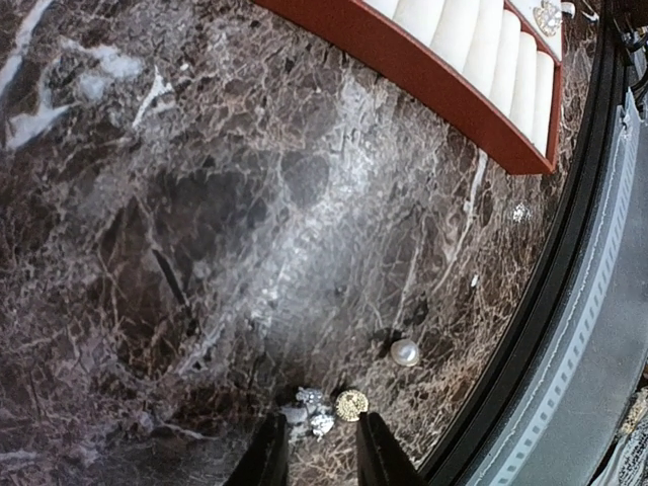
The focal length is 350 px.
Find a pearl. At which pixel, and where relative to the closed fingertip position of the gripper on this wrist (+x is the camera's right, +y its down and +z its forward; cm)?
(405, 350), offset (3.0, -1.6, 2.5)

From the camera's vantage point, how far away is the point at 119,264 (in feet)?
0.272

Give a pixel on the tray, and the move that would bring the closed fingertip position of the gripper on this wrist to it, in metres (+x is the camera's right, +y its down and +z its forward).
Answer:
(435,76), offset (0.036, -0.108, 0.006)

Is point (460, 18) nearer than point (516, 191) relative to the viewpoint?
Yes

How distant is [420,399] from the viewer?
0.134 meters

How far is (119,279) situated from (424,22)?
0.386 feet

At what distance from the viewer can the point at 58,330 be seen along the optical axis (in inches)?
3.00

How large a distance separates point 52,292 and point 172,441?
0.059 m

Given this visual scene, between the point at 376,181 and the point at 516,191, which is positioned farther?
the point at 516,191

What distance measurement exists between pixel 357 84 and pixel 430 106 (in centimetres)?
3.1

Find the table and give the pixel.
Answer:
(204, 203)

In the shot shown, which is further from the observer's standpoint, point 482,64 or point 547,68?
point 547,68

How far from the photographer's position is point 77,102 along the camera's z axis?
7.3 centimetres

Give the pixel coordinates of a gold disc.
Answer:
(351, 406)

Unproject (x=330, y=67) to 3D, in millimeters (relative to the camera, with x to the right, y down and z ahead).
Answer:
(5, -57, 102)

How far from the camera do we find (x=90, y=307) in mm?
80

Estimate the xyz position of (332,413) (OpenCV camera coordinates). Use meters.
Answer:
(0.006, 0.061, 0.116)

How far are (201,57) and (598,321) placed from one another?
0.319 m

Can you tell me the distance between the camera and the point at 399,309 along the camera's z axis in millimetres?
123

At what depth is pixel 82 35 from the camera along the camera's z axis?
0.070 metres

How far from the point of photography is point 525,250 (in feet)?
0.513
